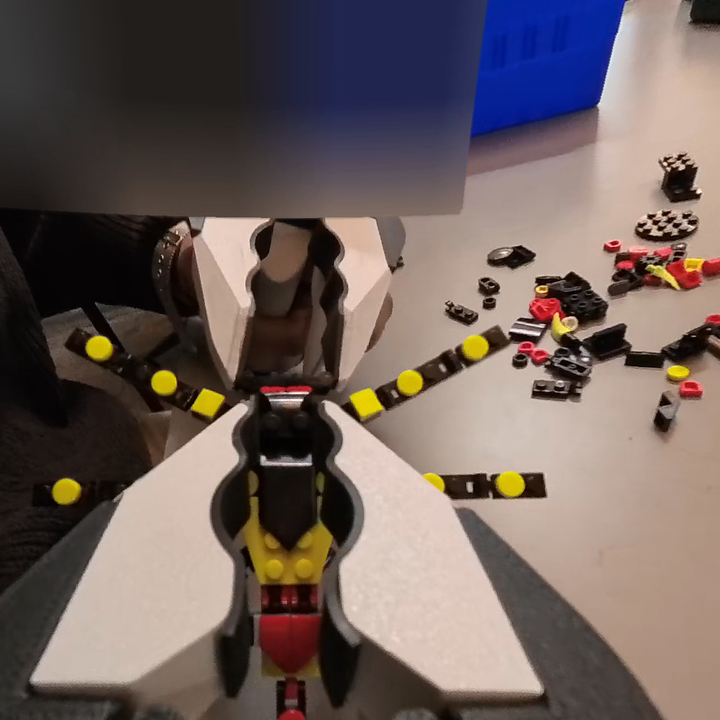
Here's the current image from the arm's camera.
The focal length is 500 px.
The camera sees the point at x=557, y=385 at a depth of 26.6 cm.
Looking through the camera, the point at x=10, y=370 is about 25.8 cm away.
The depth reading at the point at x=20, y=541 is 19.9 cm.
